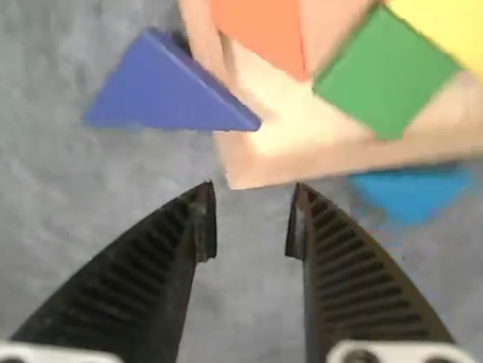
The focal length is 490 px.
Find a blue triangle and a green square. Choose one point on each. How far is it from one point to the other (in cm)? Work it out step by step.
Blue triangle: pixel (159, 89), depth ≈ 16.8 cm
Green square: pixel (387, 72), depth ≈ 16.5 cm
Gap in the image plane ≈ 7.8 cm
Depth gap = 16.8 - 16.5 = 0.3 cm
Total distance = √(gap in the image plane² + depth gap²) = √(7.8² + 0.3²) = 7.8 cm
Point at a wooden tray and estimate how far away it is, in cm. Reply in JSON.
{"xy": [305, 140], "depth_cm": 18.6}
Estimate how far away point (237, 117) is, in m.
0.165
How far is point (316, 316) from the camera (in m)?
0.085
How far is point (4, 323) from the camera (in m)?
0.231
